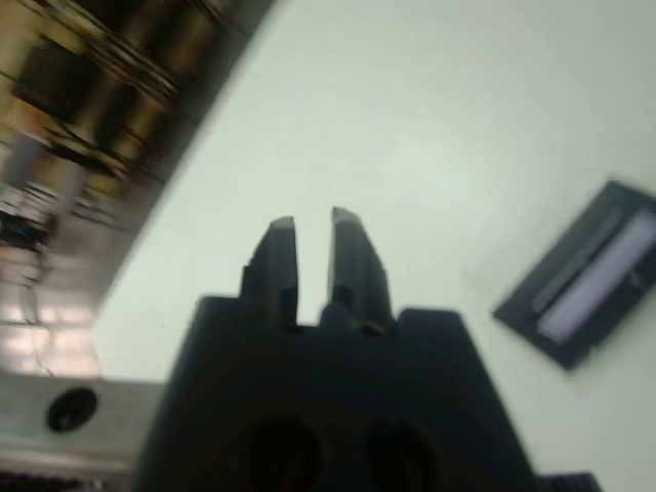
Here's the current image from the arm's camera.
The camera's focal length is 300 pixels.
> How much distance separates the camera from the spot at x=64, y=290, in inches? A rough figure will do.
101 inches from the camera.
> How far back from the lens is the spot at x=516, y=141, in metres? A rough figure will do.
Roughly 0.24 metres.
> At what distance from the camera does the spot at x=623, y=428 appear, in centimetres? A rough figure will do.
The camera is 17 centimetres from the spot at x=623, y=428.
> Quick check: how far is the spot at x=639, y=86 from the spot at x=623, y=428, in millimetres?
It comes to 223 millimetres.
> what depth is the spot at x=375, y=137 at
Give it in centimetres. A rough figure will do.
The camera is 31 centimetres from the spot at x=375, y=137.
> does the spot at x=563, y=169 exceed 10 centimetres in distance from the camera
Yes
